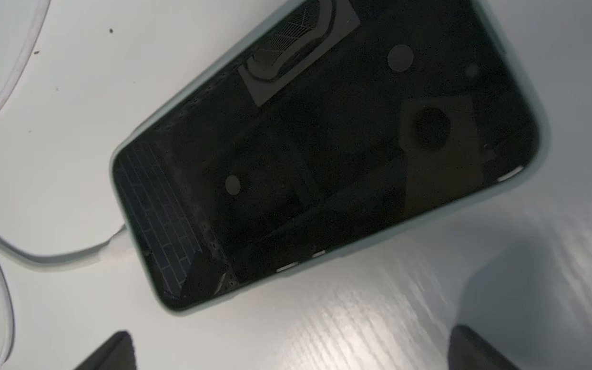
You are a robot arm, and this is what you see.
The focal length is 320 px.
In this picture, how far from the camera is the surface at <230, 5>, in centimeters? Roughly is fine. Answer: I'd estimate 12 centimeters.
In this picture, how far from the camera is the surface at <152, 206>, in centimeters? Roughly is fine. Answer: I'd estimate 14 centimeters.
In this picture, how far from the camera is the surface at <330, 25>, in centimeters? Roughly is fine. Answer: I'd estimate 10 centimeters.
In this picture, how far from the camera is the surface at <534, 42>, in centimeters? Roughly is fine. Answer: I'd estimate 9 centimeters.
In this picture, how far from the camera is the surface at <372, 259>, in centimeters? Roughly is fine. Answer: I'd estimate 12 centimeters.
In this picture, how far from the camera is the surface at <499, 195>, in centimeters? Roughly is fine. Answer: I'd estimate 10 centimeters.
